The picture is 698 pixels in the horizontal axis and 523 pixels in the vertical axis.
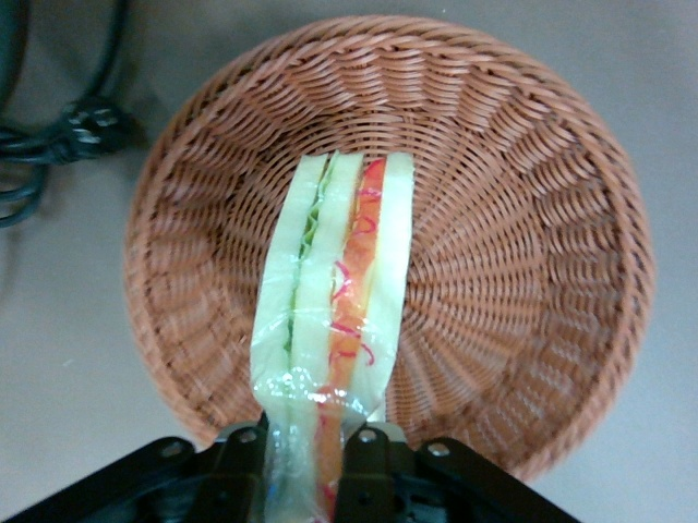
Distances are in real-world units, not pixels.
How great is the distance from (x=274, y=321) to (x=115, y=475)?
0.058m

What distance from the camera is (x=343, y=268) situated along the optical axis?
5.57 inches

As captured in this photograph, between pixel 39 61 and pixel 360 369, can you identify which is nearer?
pixel 360 369

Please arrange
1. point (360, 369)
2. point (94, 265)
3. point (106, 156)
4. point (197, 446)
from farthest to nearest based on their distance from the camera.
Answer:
point (197, 446), point (94, 265), point (106, 156), point (360, 369)

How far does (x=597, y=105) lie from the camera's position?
250mm

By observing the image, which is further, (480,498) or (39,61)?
(39,61)

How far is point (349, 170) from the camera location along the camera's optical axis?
16.4cm

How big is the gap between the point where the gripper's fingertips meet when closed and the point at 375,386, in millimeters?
42

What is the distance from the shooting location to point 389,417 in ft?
0.978

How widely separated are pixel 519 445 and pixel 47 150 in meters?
0.350

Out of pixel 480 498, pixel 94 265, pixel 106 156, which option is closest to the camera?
pixel 480 498

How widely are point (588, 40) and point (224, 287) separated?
0.268 meters

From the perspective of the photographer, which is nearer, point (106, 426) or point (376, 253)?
point (376, 253)

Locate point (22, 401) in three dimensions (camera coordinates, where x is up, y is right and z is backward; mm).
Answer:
(-108, -265, -339)

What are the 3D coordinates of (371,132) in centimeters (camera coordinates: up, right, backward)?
(8.0, 1.1, -25.1)

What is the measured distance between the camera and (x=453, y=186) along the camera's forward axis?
0.253 m

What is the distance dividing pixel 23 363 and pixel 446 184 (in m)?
0.346

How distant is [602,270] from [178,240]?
24.5 centimetres

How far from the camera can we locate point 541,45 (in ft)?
0.801

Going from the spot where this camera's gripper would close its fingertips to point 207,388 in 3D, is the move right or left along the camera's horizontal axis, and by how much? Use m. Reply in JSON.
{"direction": "left", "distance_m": 0.082}

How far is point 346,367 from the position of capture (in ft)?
0.426

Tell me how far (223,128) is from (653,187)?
26.0 centimetres

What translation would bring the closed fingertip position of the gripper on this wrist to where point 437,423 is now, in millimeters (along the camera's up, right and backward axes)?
(-56, 72, -129)

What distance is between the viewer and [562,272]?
0.256m

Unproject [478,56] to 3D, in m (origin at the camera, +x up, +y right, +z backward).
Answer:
(0.101, 0.060, -0.201)

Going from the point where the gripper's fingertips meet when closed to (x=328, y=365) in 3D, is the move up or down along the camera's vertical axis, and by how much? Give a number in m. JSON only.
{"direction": "up", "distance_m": 0.022}

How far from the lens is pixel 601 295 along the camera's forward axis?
0.235m
